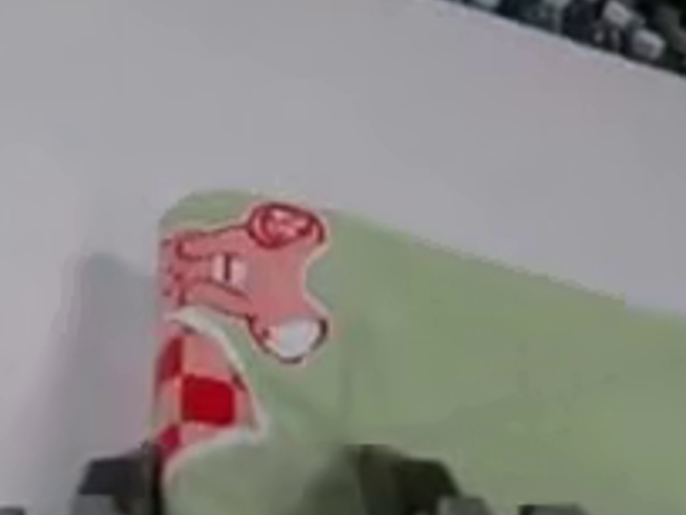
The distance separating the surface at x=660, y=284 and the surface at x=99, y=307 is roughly 21.2 centimeters.
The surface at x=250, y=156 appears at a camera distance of 36.1 centimeters.
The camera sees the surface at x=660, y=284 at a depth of 40.2 centimeters.
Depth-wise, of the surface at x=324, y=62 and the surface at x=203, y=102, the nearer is the surface at x=203, y=102.
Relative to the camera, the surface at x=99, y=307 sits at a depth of 27.5 centimeters.
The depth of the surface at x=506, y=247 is 38.1 centimeters.
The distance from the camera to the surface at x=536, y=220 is 40.3 centimeters.
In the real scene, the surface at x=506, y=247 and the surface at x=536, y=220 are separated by 2.8 centimeters, point to point.
